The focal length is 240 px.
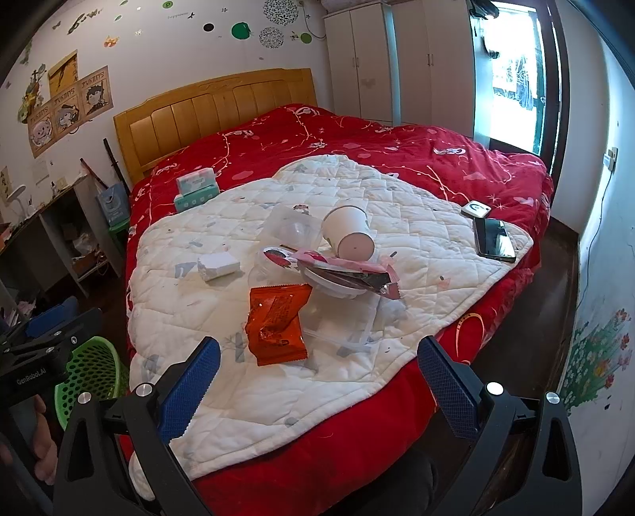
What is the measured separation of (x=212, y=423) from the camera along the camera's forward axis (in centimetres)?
19.6

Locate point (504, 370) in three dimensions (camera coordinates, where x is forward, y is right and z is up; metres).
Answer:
(0.748, 0.798, -0.428)

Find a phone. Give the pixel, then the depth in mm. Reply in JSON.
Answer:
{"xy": [494, 238], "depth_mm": 382}

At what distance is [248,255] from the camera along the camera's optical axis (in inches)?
17.46

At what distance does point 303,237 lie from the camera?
42.5 cm

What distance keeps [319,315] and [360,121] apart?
157.4 centimetres

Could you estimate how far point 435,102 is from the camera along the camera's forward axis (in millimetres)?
1383

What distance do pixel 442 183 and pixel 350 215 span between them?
0.486 meters

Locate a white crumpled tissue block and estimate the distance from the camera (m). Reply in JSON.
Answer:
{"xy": [218, 267], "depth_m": 0.363}

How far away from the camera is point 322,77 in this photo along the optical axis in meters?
1.910

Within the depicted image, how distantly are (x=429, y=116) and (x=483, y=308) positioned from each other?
1930 millimetres

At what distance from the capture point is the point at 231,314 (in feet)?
1.036

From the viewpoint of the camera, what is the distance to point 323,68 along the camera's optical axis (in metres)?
1.854

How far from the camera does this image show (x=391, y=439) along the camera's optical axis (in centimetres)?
18.0

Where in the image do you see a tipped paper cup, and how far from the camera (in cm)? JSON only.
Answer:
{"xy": [351, 234], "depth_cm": 32.0}

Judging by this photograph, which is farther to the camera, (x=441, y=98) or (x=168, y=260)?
(x=441, y=98)

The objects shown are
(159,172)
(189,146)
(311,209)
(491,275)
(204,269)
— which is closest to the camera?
(491,275)

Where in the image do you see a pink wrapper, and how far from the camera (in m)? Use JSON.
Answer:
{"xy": [337, 268], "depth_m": 0.272}

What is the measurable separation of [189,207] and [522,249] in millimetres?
893

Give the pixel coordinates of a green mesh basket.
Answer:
(89, 371)

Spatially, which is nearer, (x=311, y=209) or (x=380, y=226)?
(x=380, y=226)

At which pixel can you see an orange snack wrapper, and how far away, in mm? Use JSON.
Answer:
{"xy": [278, 324], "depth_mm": 256}

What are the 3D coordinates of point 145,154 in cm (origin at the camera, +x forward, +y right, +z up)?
(134.6, -128.6, 86.9)
